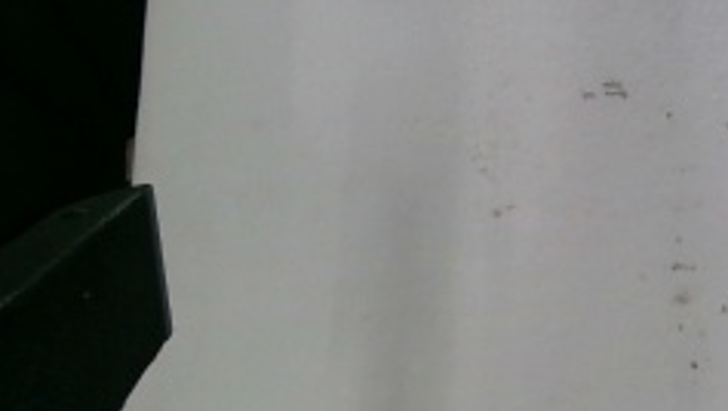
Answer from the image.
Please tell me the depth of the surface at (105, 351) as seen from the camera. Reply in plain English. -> The surface at (105, 351) lies at roughly 8.2 centimetres from the camera.
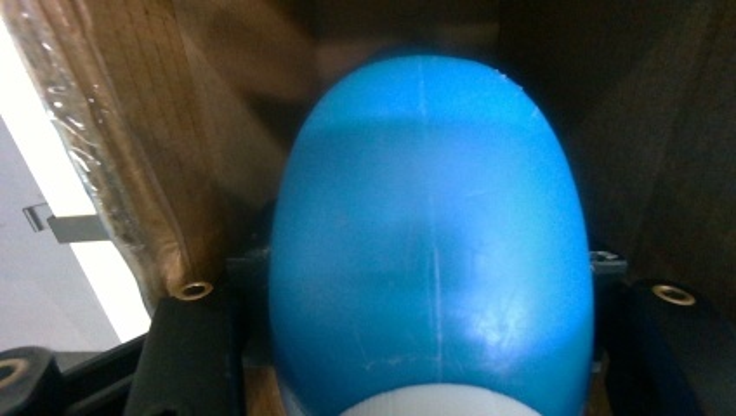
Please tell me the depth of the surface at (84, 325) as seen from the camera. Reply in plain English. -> The surface at (84, 325) lies at roughly 116.2 centimetres from the camera.
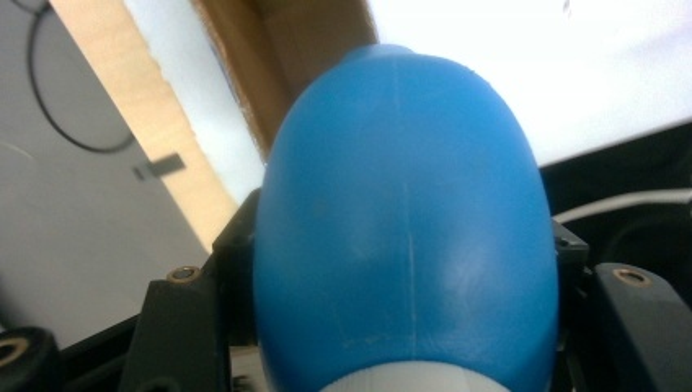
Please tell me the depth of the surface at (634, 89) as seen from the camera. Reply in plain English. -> The surface at (634, 89) lies at roughly 37.9 centimetres from the camera.
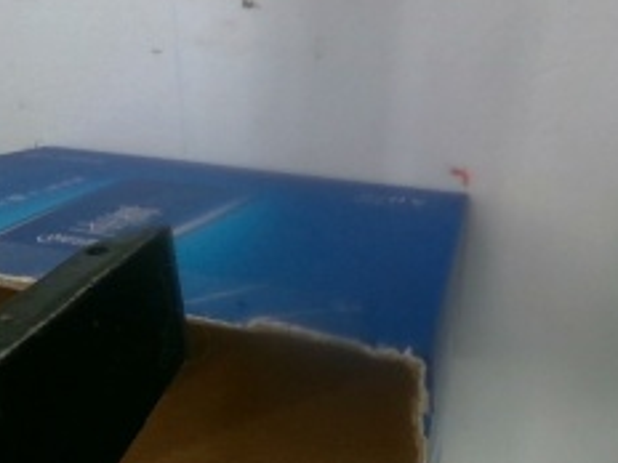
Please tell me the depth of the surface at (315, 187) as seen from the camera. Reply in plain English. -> The surface at (315, 187) lies at roughly 29.0 centimetres from the camera.
